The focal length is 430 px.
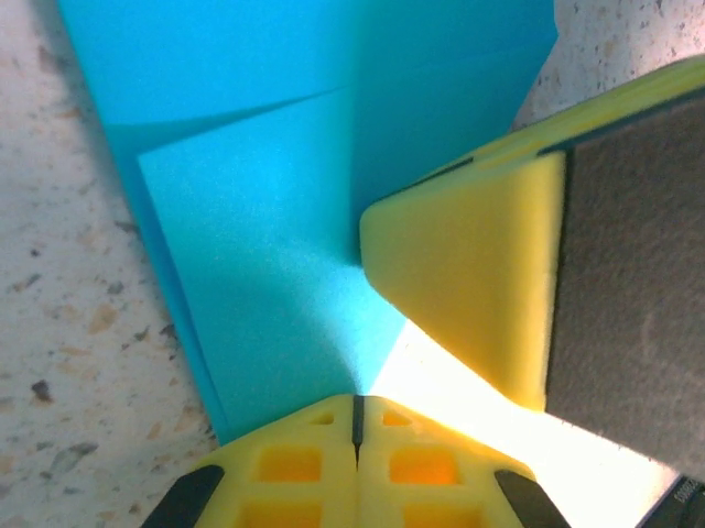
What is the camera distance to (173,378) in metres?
0.069

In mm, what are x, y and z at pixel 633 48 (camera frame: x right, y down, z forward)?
(80, -61, 121)

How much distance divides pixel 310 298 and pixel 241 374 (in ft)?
0.059

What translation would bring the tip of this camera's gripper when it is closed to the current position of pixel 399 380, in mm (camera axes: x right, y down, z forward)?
(10, -7, 8)

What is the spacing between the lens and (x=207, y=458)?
6.6cm

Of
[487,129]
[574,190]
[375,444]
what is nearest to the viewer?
[574,190]

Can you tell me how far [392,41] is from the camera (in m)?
0.075

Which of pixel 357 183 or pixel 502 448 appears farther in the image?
pixel 502 448

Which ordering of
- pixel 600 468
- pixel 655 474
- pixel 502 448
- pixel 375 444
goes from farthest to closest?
pixel 655 474 > pixel 600 468 > pixel 502 448 > pixel 375 444

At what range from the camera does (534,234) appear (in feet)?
0.162

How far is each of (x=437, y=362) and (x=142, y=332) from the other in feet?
0.231

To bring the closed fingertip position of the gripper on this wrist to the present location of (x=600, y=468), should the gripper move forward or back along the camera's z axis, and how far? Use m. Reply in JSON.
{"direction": "forward", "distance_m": 0.110}

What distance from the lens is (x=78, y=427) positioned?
6.3 centimetres

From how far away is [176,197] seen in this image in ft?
0.200

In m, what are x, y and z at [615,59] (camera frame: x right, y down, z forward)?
(0.073, -0.056, 0.117)

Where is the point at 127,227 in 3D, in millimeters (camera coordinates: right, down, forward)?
(-31, -5, 59)

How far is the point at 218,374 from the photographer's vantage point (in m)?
0.073

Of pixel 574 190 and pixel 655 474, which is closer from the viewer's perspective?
pixel 574 190

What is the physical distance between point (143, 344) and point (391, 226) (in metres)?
0.043

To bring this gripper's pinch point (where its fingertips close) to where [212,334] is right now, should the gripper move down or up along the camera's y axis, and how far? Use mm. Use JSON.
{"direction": "up", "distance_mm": 23}

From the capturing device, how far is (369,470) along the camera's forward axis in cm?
6.3

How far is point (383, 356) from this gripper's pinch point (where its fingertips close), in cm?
1.5

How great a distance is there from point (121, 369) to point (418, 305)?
1.84 inches

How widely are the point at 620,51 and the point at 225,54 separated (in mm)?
113

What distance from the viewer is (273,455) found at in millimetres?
70

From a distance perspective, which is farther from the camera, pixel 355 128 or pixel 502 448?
pixel 502 448
